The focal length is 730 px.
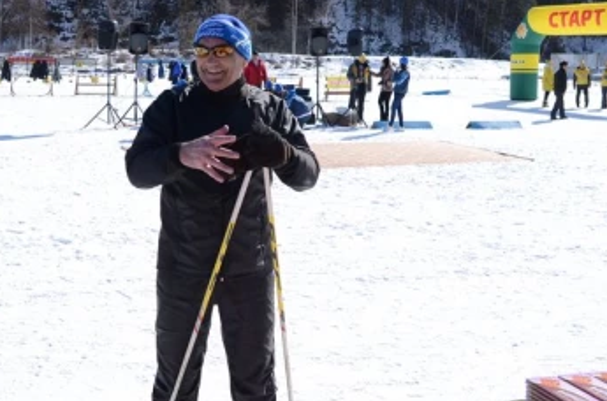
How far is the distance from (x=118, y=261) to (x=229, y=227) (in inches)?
139

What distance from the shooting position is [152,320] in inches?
173

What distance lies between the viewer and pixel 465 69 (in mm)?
44438

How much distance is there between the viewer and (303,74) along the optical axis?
38483 mm

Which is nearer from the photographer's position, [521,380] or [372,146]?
[521,380]

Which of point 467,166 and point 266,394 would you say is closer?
point 266,394

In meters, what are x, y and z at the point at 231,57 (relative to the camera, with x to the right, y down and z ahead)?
(-0.23, -0.46, 2.35)

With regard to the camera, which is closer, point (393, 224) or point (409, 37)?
point (393, 224)

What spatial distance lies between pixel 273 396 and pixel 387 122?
557 inches

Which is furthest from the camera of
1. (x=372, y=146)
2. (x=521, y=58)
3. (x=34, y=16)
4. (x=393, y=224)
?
(x=34, y=16)

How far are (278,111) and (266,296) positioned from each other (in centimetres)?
64

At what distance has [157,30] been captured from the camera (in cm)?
5878

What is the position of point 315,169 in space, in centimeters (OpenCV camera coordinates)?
(4, -10, 251)

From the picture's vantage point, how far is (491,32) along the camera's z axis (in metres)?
69.0

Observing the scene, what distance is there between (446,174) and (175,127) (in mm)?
7917

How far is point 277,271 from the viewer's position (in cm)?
252

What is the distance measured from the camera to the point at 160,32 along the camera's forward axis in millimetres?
58667

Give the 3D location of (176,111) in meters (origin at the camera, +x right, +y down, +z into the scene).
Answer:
(-0.42, -0.29, 2.40)

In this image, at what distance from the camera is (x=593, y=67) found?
4540 cm

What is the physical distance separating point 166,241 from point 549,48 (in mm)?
71212

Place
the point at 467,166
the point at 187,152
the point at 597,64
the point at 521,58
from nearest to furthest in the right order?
1. the point at 187,152
2. the point at 467,166
3. the point at 521,58
4. the point at 597,64

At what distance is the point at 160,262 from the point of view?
2.46 meters

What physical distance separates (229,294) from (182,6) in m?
59.8
